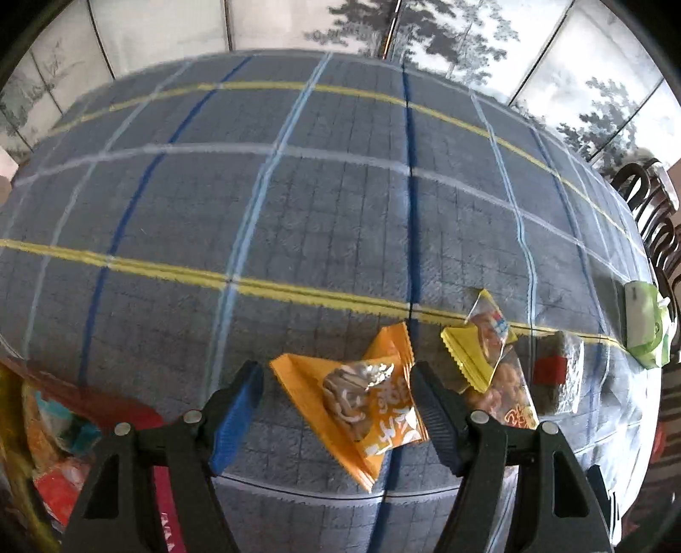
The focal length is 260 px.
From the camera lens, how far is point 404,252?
155mm

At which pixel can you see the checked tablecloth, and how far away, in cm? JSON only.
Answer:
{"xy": [298, 213], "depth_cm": 15.5}

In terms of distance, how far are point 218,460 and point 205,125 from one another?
0.802 ft

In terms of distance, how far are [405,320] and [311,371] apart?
68 mm

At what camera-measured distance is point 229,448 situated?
2.78 inches

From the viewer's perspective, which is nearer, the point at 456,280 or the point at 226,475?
the point at 226,475

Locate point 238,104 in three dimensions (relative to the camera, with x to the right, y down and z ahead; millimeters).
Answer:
(-92, -180, 187)

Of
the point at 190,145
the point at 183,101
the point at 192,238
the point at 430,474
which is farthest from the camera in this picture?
the point at 183,101

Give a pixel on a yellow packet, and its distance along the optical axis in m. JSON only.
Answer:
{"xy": [466, 353], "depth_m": 0.122}

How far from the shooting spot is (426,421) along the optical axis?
8.9cm

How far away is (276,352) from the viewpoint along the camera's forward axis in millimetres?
130

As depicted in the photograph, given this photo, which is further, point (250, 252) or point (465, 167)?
point (465, 167)

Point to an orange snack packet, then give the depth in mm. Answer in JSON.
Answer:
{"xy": [366, 396], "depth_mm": 96}

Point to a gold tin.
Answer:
(10, 432)

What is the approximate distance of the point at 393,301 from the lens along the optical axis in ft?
0.474

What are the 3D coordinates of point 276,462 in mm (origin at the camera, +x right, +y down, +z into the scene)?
(-31, 87, 112)

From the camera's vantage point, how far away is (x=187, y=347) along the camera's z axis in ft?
0.409

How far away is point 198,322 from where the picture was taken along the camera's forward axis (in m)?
0.129

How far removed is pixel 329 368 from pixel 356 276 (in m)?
0.064

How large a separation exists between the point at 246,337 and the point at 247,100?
8.73 inches

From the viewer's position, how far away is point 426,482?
11.5 centimetres
